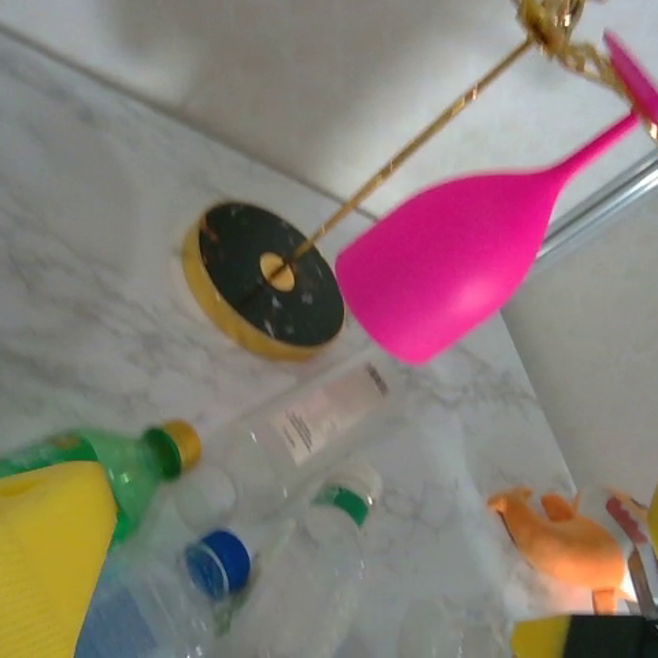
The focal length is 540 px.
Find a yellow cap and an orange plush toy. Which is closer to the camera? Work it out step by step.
Yellow cap: at (180, 431), depth ~ 28.5 cm
Orange plush toy: at (583, 542), depth ~ 52.1 cm
Comparison: 28.5 < 52.1
Closer to the camera: yellow cap
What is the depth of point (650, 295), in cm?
74.1
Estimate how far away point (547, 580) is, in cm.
54.0
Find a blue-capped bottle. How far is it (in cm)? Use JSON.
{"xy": [155, 609], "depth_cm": 22.3}
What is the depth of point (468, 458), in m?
0.557
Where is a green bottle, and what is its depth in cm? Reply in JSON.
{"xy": [152, 459], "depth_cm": 27.2}
